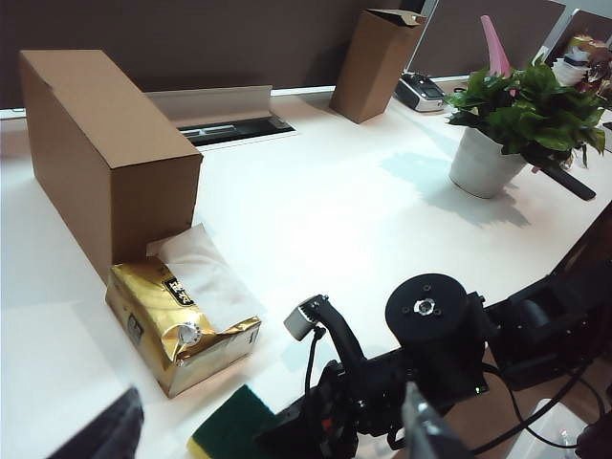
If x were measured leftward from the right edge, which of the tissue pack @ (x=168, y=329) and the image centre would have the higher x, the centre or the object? The object.
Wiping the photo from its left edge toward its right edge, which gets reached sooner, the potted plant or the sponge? The sponge.
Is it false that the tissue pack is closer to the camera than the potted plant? No.
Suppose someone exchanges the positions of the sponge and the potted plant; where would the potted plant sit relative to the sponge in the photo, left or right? Left.
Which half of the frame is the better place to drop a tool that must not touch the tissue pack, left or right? Right.
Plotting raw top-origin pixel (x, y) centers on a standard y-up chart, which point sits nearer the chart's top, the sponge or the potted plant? The sponge.
